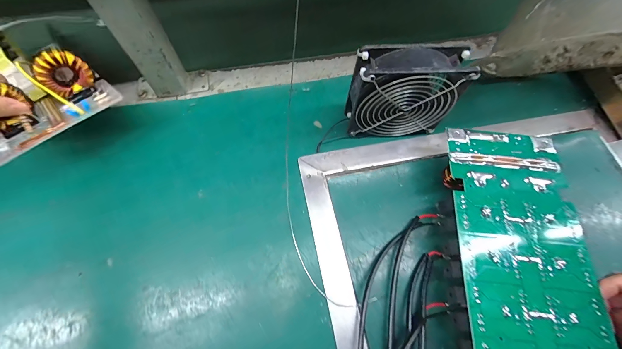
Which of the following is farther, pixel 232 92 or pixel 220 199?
pixel 232 92

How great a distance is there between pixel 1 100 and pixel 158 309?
25.4 centimetres

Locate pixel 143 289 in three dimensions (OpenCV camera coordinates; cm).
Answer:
(-17.9, 12.3, 29.7)

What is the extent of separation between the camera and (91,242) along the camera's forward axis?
320 millimetres

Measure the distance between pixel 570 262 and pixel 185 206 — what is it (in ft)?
1.361

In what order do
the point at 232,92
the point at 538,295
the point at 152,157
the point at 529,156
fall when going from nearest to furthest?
the point at 538,295 → the point at 529,156 → the point at 152,157 → the point at 232,92

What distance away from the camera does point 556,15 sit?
283 millimetres

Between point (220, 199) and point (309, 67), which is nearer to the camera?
point (220, 199)

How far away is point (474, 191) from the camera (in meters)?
0.301

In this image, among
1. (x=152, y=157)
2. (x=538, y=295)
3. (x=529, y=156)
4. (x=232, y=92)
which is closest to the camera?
(x=538, y=295)

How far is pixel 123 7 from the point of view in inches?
10.82

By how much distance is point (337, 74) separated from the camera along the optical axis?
16.66 inches

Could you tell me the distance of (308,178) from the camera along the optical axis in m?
0.352

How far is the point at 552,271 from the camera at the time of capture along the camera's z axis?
26.9 centimetres

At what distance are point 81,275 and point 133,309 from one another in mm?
73

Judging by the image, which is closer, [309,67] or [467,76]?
[467,76]

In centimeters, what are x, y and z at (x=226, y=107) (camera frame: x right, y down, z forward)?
(-12.1, -9.5, 39.5)

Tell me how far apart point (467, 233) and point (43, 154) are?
525 millimetres

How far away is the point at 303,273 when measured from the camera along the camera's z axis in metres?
0.307

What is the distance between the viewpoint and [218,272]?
0.307 metres

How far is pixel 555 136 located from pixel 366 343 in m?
0.392

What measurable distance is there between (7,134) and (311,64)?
1.220ft

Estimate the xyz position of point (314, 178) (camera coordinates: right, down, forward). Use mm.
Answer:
(4, 6, 352)
